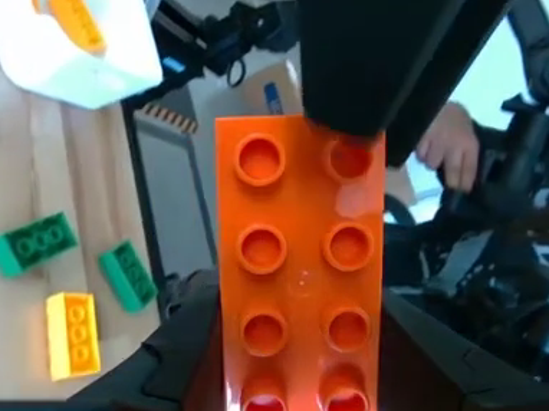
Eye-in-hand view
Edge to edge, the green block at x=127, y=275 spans 3.4 centimeters.
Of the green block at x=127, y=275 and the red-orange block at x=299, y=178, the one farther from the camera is the green block.
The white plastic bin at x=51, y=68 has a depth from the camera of 40.4 centimeters.
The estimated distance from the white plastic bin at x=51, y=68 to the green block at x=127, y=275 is 19.7 centimeters.
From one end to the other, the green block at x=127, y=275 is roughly 6.3 centimeters.
